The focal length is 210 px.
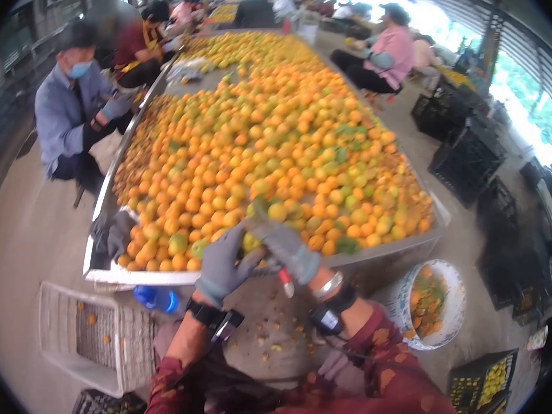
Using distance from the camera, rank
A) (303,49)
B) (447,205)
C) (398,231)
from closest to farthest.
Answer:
(398,231) → (447,205) → (303,49)

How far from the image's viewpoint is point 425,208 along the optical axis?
540 mm

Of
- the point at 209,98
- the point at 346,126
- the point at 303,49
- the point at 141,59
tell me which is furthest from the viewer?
the point at 303,49

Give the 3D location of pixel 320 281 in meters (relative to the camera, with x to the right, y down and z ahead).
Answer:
(0.071, 0.120, 0.322)

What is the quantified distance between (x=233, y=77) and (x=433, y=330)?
147.4 cm

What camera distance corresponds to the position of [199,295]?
312 millimetres

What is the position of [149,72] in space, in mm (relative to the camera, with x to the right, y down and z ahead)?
(-1026, -1081, 1234)

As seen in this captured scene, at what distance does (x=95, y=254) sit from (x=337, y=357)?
63.7 centimetres

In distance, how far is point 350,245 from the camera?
18.40 inches

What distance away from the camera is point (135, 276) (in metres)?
0.380

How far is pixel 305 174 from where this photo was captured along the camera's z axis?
1.978 feet

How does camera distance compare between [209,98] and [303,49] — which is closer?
[209,98]

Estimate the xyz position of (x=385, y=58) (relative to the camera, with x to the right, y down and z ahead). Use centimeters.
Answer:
(73.3, -97.2, 100.0)

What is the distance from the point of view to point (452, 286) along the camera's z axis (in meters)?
0.539

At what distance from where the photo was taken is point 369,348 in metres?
0.279

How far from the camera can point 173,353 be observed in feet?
0.864

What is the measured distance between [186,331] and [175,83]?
1199mm

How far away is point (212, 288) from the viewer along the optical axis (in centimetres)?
30.8

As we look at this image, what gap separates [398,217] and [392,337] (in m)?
0.356

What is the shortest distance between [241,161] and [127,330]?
702 millimetres

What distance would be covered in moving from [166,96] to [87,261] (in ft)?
2.589

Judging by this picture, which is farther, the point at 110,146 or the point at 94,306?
the point at 110,146
